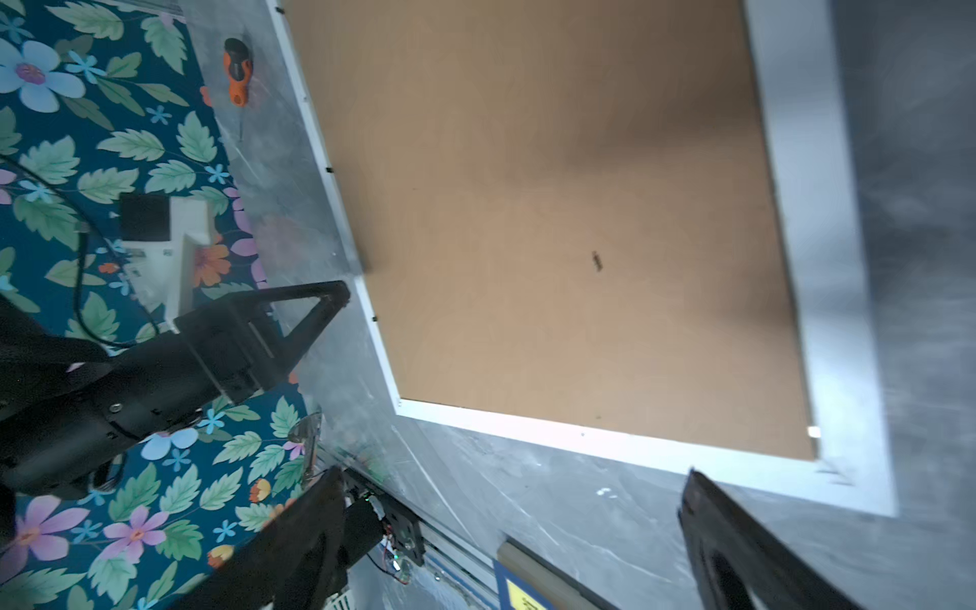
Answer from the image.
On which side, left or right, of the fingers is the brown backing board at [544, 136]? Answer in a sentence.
The brown backing board at [544, 136] is positioned to the gripper's right.

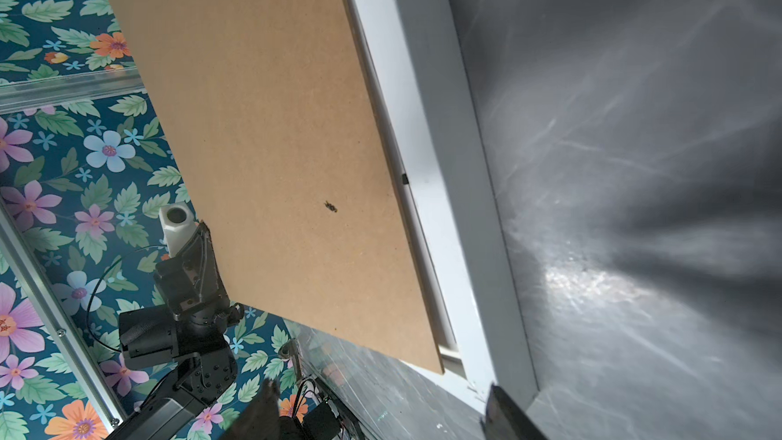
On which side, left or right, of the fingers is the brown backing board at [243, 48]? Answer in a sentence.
The brown backing board at [243, 48] is positioned to the gripper's left.

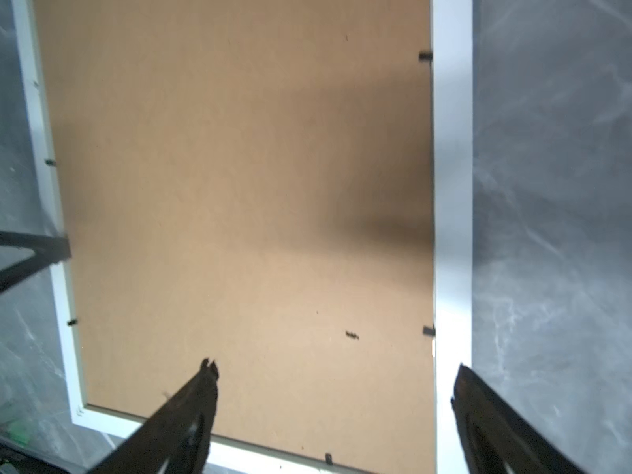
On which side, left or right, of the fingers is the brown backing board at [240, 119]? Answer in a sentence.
The brown backing board at [240, 119] is positioned to the gripper's left.

